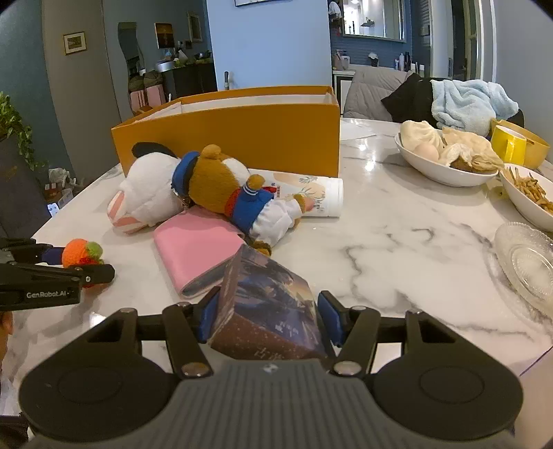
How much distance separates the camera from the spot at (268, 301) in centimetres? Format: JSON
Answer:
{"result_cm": 11.0}
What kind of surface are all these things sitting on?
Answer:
A white marble-look tabletop with grey veins
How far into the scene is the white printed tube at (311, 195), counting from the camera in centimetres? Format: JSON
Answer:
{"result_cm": 27.1}
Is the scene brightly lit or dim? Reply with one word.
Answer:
Bright
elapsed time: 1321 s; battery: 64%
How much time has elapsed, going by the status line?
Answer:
The elapsed time is 1321 s.
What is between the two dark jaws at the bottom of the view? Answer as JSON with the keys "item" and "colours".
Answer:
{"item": "angular block-like object", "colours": ["brown", "pinkish-orange", "grey"]}
